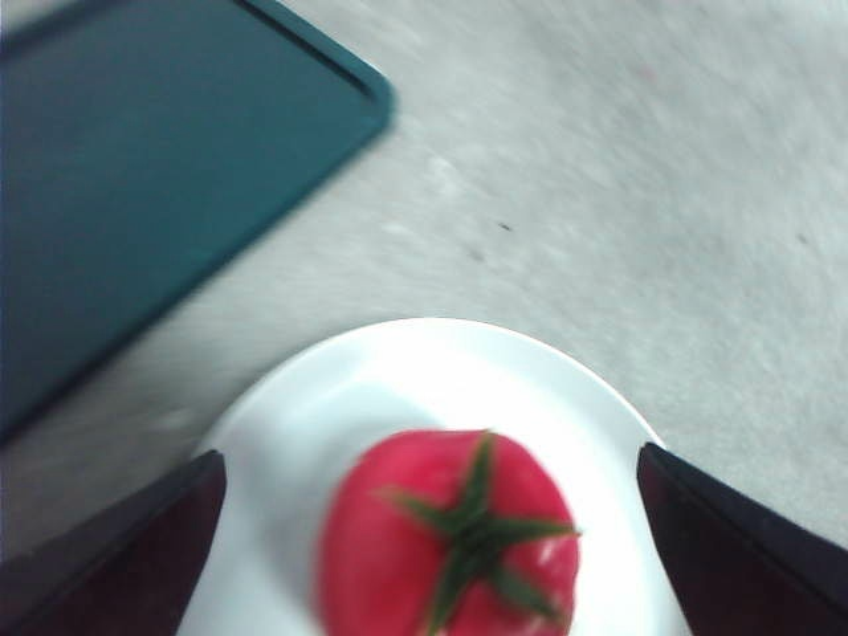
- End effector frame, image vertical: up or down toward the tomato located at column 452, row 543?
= down
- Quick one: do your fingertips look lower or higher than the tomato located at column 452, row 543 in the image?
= higher
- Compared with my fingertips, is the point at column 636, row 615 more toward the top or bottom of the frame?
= bottom
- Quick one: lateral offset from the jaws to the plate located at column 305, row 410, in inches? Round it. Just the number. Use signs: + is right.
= -2
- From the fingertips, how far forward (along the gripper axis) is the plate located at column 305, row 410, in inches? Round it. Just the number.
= 4
